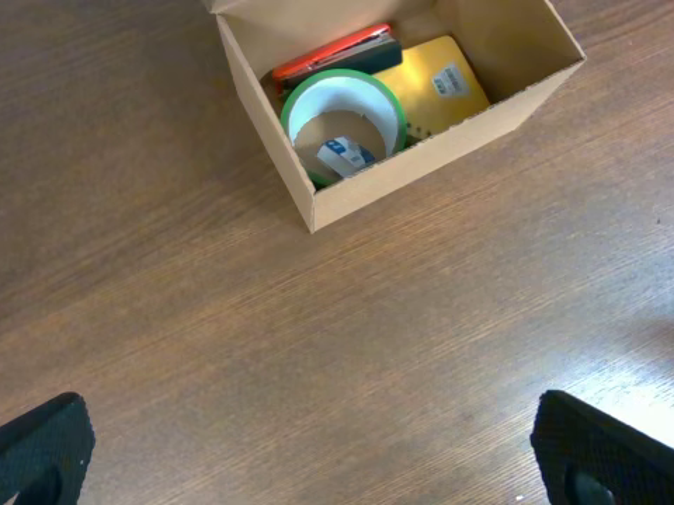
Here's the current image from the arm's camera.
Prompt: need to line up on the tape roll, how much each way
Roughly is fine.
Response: 0.01 metres to the right and 0.03 metres up should do it.

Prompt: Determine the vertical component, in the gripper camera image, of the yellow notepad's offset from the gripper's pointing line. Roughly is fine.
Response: Roughly 0.03 metres up.

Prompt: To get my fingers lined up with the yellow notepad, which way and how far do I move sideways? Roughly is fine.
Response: About 0.09 metres to the right, I think.

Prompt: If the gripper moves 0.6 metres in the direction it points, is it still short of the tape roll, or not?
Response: no

